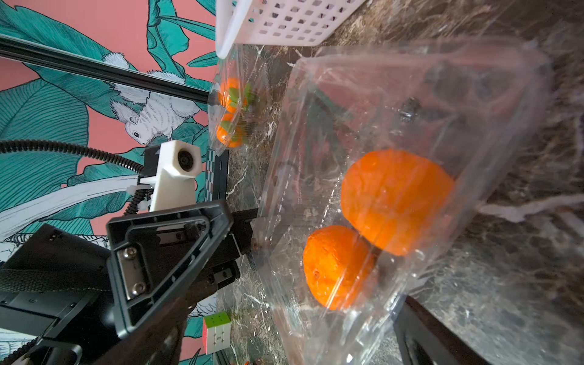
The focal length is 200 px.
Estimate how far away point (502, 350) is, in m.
0.102
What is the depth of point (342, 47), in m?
0.203
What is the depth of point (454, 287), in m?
0.119
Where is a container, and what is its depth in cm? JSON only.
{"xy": [485, 76], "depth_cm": 11.1}
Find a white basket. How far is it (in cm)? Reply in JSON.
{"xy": [258, 22], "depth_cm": 16.8}
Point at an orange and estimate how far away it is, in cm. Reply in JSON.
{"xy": [337, 259], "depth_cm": 14.4}
